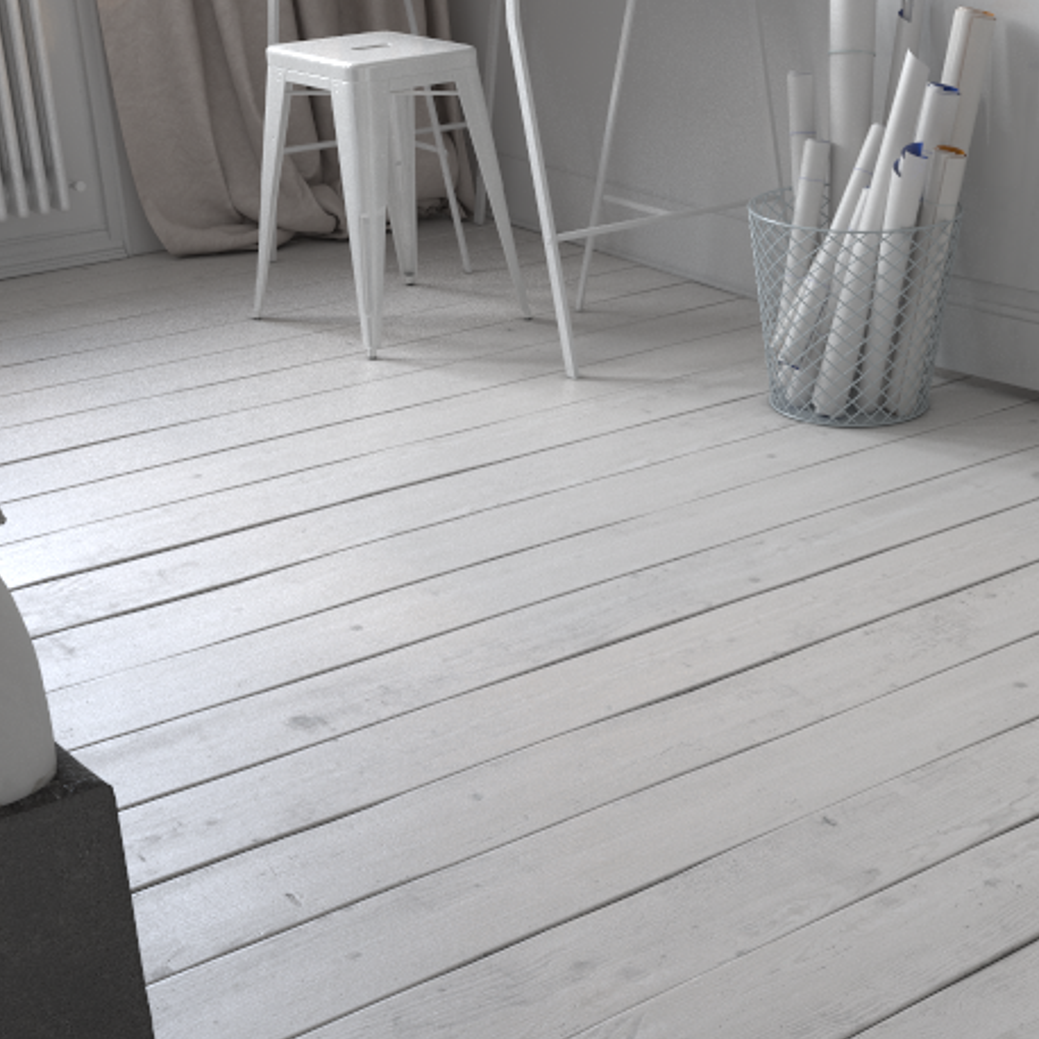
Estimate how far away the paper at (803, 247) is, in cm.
359.1
